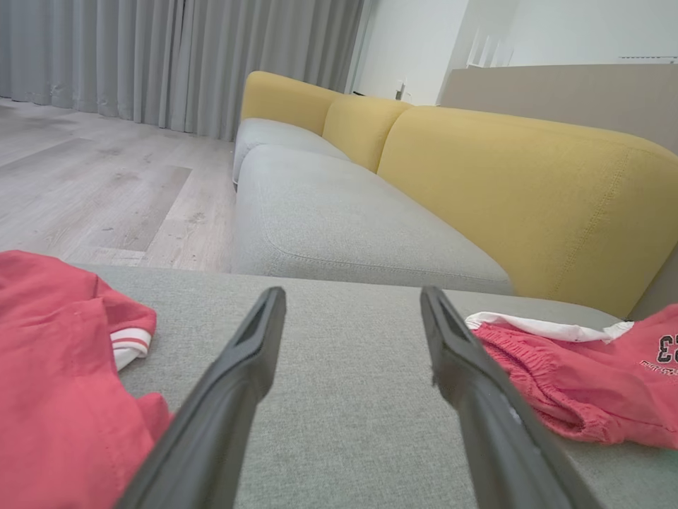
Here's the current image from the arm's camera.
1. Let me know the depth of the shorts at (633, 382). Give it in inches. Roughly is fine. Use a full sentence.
The shorts at (633, 382) lies at roughly 9 inches from the camera.
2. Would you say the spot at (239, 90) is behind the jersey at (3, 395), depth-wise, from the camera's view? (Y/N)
Y
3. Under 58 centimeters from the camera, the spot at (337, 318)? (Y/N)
Y
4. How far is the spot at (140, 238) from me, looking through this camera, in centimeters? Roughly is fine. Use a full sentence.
The camera is separated from the spot at (140, 238) by 118 centimeters.
